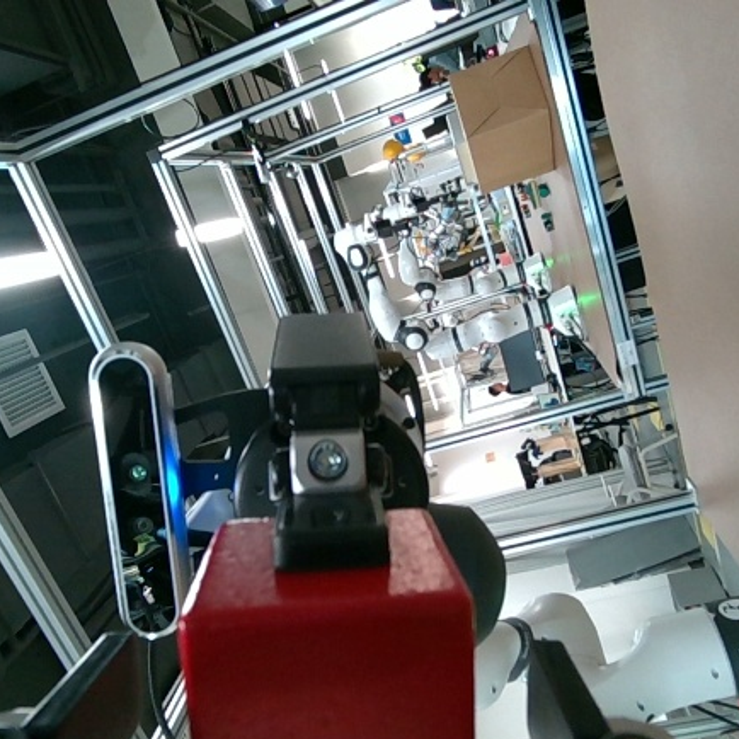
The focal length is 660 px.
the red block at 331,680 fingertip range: 5.8 cm.
